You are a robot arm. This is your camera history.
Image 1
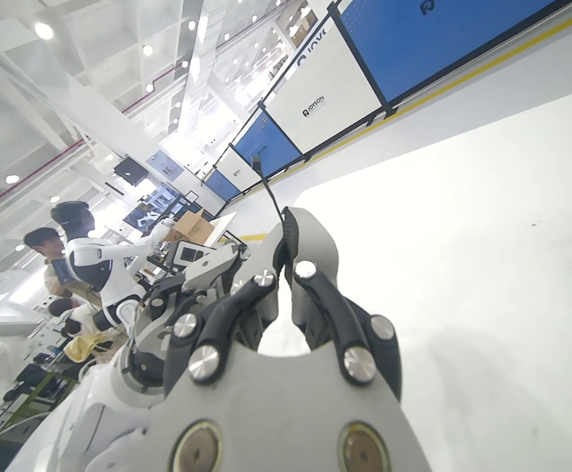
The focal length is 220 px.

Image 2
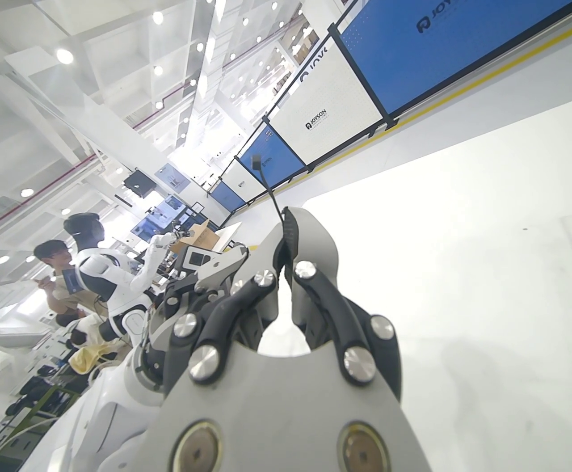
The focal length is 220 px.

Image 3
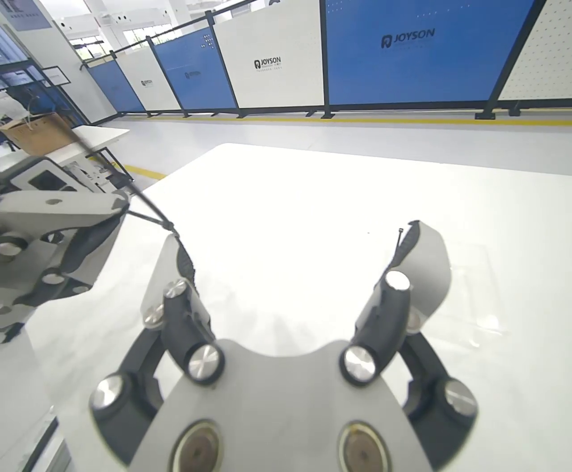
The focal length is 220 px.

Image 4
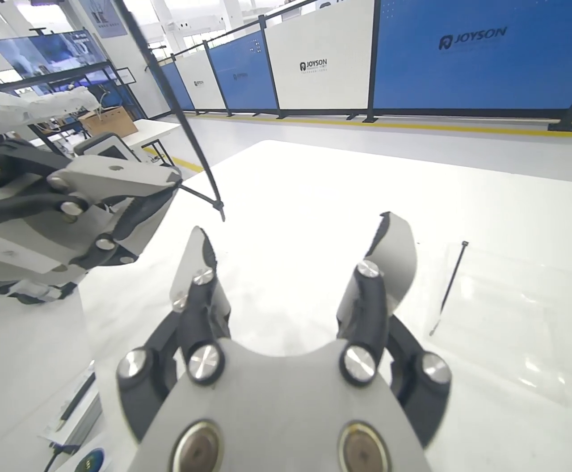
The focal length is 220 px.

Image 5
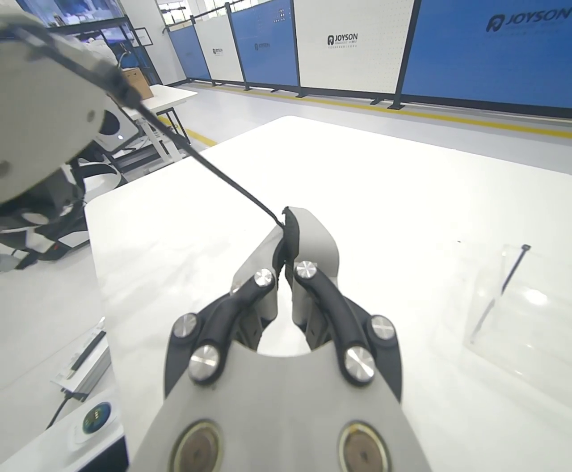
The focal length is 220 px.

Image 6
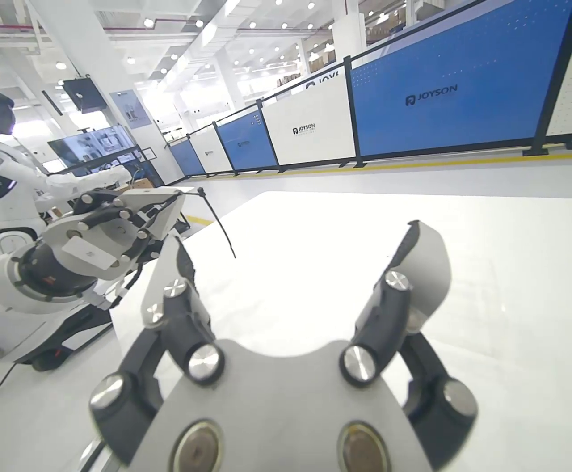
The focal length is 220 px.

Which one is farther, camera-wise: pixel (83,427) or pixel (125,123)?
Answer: pixel (125,123)
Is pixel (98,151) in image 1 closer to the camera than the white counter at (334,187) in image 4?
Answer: No.
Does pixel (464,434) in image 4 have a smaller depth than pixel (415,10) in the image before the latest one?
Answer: Yes.
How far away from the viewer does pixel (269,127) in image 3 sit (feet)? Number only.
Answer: 7.9
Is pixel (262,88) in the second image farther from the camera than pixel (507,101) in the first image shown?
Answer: Yes.
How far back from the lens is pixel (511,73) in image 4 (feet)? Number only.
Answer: 4.8
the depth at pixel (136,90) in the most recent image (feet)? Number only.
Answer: 13.9
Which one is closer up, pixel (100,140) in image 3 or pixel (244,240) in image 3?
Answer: pixel (244,240) in image 3
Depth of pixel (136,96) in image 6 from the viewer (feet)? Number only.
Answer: 13.9
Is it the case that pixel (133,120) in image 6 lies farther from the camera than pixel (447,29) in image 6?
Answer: Yes.
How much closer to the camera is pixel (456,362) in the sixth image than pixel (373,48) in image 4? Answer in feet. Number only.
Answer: 5.4
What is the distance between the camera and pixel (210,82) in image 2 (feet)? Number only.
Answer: 16.7
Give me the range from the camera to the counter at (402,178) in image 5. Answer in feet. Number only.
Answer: 1.1
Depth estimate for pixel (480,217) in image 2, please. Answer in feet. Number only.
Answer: 0.9
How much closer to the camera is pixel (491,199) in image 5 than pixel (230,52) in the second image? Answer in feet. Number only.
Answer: 15.3
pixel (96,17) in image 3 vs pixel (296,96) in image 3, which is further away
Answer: pixel (96,17) in image 3
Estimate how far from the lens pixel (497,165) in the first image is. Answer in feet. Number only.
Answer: 0.9
